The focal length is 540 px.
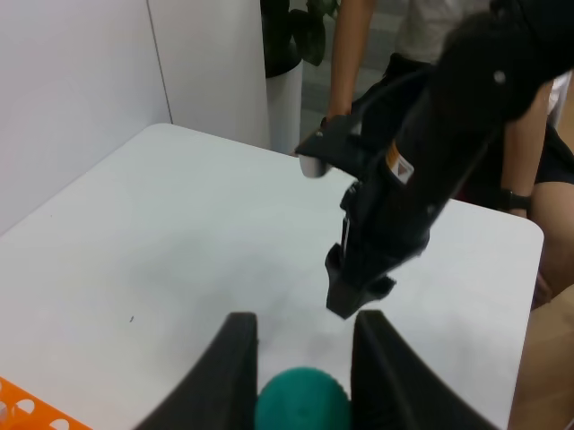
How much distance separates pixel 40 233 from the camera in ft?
2.09

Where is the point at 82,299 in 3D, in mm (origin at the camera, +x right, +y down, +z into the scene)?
(-214, 84, 560)

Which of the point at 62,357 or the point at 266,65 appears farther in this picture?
the point at 266,65

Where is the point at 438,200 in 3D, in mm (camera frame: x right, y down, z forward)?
(92, -11, 343)

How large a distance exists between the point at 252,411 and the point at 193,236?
53.7 cm

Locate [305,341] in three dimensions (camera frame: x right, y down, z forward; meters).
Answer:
(0.013, 0.118, 0.521)

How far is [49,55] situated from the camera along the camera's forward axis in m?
0.61

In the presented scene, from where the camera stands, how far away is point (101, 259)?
60.6cm

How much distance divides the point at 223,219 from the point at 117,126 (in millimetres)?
227

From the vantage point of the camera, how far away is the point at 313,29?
148.7cm

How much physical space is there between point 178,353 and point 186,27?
545 millimetres

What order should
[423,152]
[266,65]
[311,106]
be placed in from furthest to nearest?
1. [311,106]
2. [266,65]
3. [423,152]

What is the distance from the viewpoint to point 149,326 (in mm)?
534

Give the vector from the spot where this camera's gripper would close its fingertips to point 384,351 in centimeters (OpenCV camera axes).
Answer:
(1.4, -0.6, -2.4)

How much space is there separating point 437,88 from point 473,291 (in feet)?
1.10

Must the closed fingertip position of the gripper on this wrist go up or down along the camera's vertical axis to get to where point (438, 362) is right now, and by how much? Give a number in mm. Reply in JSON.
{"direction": "down", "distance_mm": 103}

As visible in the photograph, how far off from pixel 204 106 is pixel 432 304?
584mm

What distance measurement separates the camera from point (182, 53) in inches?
33.86

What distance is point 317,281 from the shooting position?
58.3cm

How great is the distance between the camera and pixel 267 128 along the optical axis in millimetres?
1273

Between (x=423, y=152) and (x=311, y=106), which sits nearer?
(x=423, y=152)

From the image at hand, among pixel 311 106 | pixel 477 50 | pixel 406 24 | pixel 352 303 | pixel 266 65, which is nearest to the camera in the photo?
pixel 477 50

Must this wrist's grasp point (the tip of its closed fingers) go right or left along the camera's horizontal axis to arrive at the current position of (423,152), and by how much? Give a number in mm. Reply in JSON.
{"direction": "right", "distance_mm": 75}

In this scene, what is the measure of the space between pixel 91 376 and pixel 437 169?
0.36m

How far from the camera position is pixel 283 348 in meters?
0.52

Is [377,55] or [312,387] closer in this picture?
[312,387]

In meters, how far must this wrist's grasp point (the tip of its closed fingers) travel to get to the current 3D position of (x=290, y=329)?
0.42
